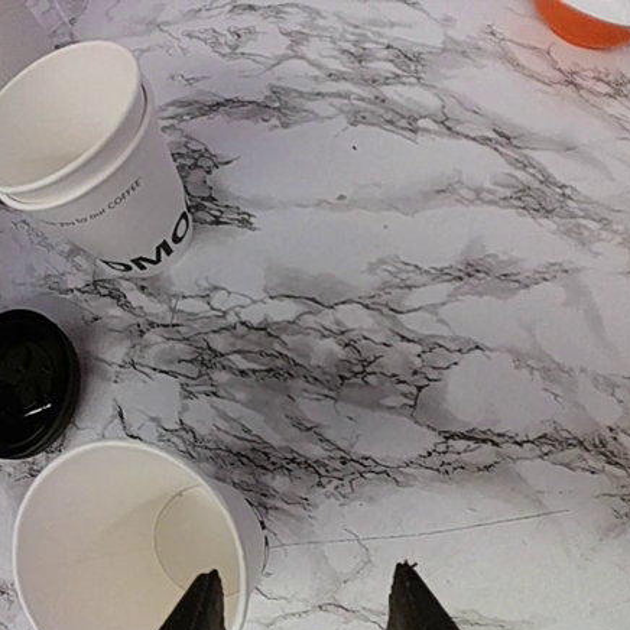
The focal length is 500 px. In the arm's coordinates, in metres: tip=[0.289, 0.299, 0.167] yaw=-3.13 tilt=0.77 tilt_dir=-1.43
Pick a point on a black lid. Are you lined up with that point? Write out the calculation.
Black lid: at (18, 379)
Spot straight below the gripper: (339, 536)
Gap right in the picture ≈ -0.191 m
Gap up in the picture ≈ 0.083 m
Picture right, in the arm's axes = (cos(yaw), sin(yaw)) = (cos(-3.13), sin(-3.13)) = (-1.000, -0.012)
Picture up, in the arm's axes = (-sin(yaw), cos(yaw)) = (0.012, -1.000)
Move = gap right × picture right + gap up × picture up = -0.191 × (-1.000, -0.012) + 0.083 × (0.012, -1.000) = (0.192, -0.081) m
Goal = tip + move = (0.289, 0.299) + (0.192, -0.081) = (0.481, 0.218) m
Distance to move = √(0.192² + (-0.081)²) = 0.208 m
Lined up (within 0.02 m)? 0.208 ≥ 0.02, so no
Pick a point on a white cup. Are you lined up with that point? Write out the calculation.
White cup: at (70, 148)
Spot straight below the gripper: (339, 536)
Gap right in the picture ≈ -0.131 m
Gap up in the picture ≈ 0.191 m
Picture right, in the arm's axes = (cos(yaw), sin(yaw)) = (cos(-3.13), sin(-3.13)) = (-1.000, -0.012)
Picture up, in the arm's axes = (-sin(yaw), cos(yaw)) = (0.012, -1.000)
Move = gap right × picture right + gap up × picture up = -0.131 × (-1.000, -0.012) + 0.191 × (0.012, -1.000) = (0.133, -0.189) m
Goal = tip + move = (0.289, 0.299) + (0.133, -0.189) = (0.422, 0.110) m
Distance to move = √(0.133² + (-0.189)²) = 0.231 m
Lined up (within 0.02 m)? 0.231 ≥ 0.02, so no
